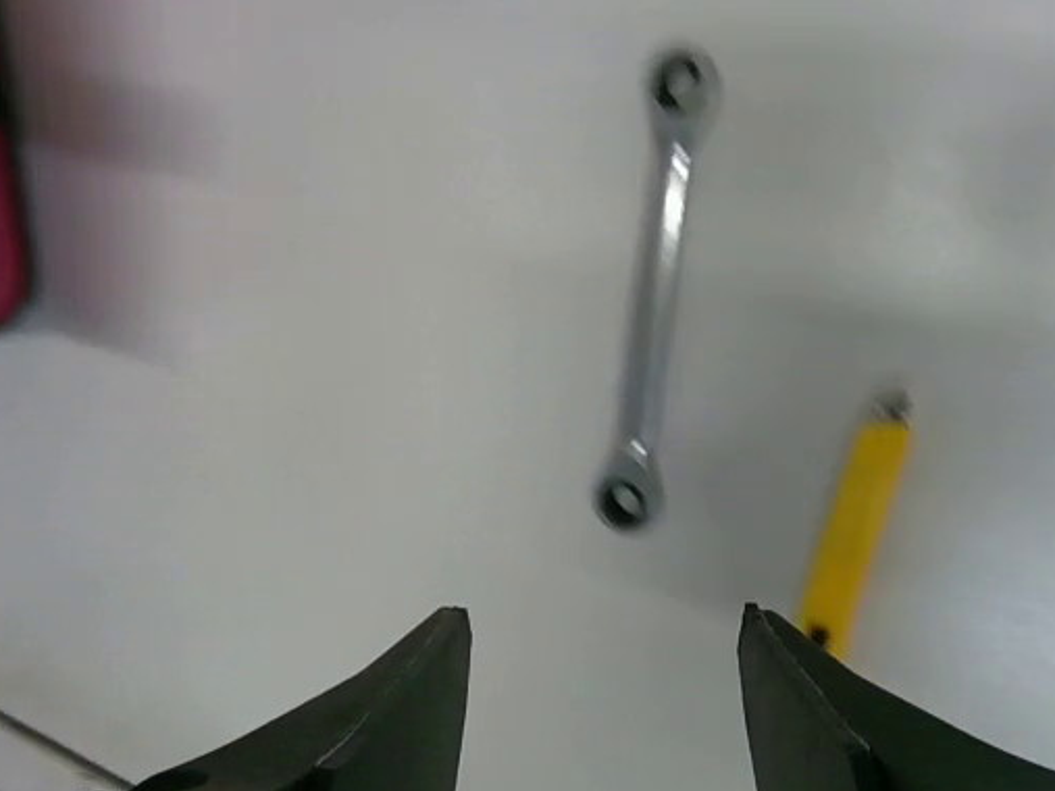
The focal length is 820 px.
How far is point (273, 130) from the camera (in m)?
0.286
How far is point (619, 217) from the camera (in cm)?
23.9
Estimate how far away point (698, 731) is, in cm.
28.4
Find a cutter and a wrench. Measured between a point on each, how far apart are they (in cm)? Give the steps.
Cutter: at (858, 519), depth: about 22.9 cm
Wrench: at (652, 321), depth: about 24.5 cm
Difference across the image: about 8.2 cm
Depth difference = 24.5 - 22.9 = 1.6 cm
Distance = sqrt(difference across the image^2 + depth difference^2) = sqrt(8.2^2 + 1.6^2) = 8.4 cm
